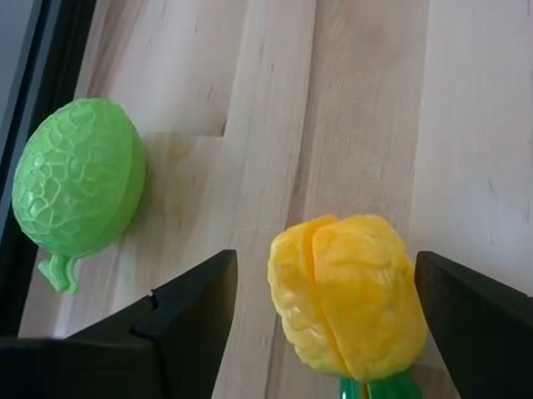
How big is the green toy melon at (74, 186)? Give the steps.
True span ~ 6.2 cm
Endpoints: (32, 240), (129, 118)
Span in pixels = sqrt((129 - 32)**2 + (240 - 118)**2) = 156 px
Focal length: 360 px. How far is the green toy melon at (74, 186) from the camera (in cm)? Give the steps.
Depth = focal length * true span / span in pixels = 360 * 6.2 / 156 = 14.3 cm
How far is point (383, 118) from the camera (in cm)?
15.5
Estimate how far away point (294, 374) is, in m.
0.147
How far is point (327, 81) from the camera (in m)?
0.164
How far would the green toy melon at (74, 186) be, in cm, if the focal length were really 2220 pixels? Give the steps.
Depth = focal length * true span / span in pixels = 2220 * 6.2 / 156 = 88.2 cm
